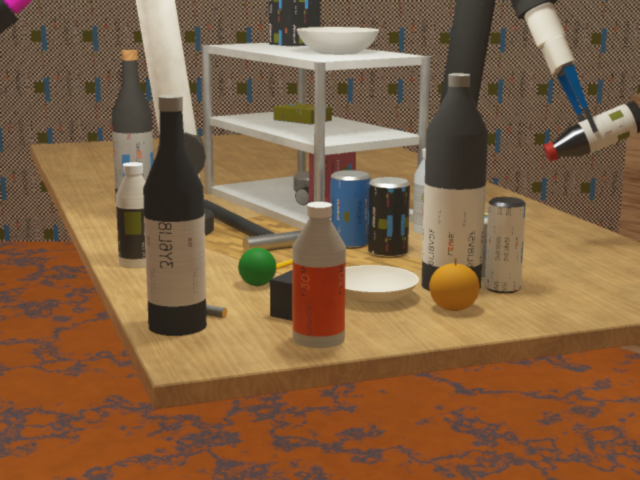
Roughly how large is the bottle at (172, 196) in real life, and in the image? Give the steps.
Real size ≈ 30.3 cm
Opposite edges: (170, 95), (177, 335)
Size in the image = √((177 - 170)² + (335 - 95)²) = 240 px
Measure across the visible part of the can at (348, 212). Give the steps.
Real size ≈ 13.0 cm
Opposite edges: (348, 248), (350, 170)
Size in the image = √((350 - 348)² + (248 - 170)²) = 78 px
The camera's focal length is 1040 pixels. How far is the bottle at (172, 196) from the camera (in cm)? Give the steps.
Depth = focal length × real size / size in the image = 1040 × 30.3 / 240 = 131.3 cm
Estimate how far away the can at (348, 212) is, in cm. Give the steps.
Depth = focal length × real size / size in the image = 1040 × 13.0 / 78 = 173.3 cm
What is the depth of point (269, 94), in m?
4.50
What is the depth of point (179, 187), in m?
1.28
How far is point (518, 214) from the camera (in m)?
1.47
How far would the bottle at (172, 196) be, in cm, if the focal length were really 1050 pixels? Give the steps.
Depth = focal length × real size / size in the image = 1050 × 30.3 / 240 = 132.6 cm
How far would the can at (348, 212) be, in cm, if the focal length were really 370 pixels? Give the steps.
Depth = focal length × real size / size in the image = 370 × 13.0 / 78 = 61.7 cm
